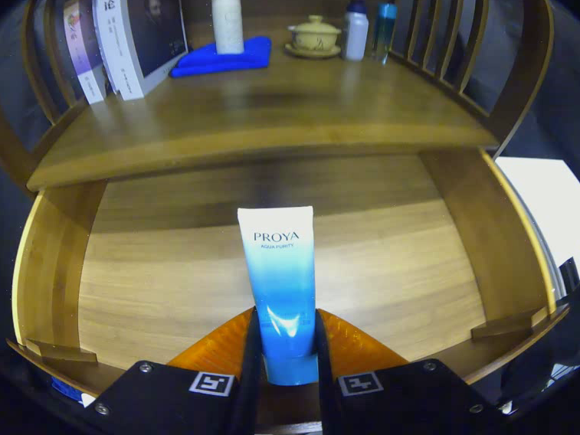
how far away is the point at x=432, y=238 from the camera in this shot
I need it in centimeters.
27 cm
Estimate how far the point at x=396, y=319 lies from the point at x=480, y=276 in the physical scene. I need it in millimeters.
126 mm
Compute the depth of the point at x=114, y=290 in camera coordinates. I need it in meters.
0.23 m
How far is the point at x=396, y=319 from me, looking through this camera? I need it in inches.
9 in
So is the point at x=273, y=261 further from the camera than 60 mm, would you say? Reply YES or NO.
YES
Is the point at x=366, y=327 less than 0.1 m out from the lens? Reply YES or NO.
NO
